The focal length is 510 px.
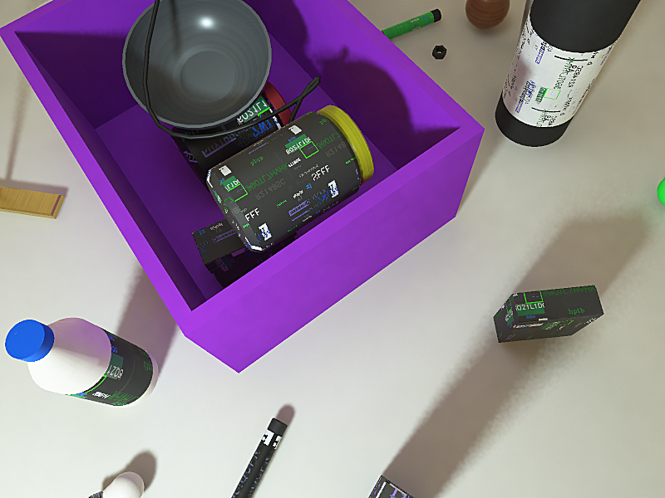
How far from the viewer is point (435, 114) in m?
0.468

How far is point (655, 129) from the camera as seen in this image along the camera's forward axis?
623mm

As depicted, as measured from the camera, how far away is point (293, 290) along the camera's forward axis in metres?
0.455

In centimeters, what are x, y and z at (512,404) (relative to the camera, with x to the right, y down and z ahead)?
(17.9, 15.5, 51.3)

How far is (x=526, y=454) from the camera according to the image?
0.494 metres

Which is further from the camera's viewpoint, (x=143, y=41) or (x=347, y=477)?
(x=143, y=41)

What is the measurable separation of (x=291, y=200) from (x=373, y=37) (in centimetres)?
19.0

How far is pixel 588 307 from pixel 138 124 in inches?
22.62

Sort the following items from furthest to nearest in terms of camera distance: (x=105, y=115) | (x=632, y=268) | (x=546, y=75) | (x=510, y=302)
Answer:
(x=105, y=115)
(x=632, y=268)
(x=546, y=75)
(x=510, y=302)

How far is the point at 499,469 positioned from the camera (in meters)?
0.491

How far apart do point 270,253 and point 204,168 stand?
11.7 cm

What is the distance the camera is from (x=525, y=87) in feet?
1.809

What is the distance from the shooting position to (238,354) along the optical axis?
19.58 inches

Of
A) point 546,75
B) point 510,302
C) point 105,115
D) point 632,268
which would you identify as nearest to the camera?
point 510,302

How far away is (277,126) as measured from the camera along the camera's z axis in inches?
22.75

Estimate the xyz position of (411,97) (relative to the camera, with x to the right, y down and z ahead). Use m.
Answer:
(0.075, -0.144, 0.488)

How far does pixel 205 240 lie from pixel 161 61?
0.699 ft

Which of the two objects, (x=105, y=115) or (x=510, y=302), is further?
(x=105, y=115)

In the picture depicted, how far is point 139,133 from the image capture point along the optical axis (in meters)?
0.673

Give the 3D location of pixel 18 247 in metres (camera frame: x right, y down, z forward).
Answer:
(-0.380, -0.002, 0.623)

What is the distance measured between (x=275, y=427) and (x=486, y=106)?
46.1cm

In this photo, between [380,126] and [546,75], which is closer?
[546,75]

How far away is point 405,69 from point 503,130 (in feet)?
0.707
